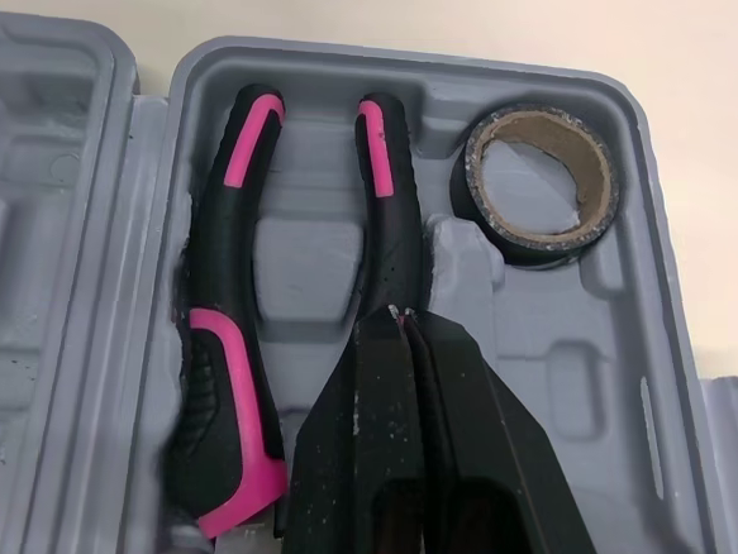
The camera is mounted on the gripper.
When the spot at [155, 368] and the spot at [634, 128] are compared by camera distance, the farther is the spot at [634, 128].
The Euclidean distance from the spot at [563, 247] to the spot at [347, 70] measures 7 centimetres.
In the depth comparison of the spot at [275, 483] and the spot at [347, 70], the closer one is the spot at [275, 483].
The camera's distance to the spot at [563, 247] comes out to 12 centimetres.
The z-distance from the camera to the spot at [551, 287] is 12 centimetres.
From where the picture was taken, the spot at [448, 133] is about 13 centimetres away.
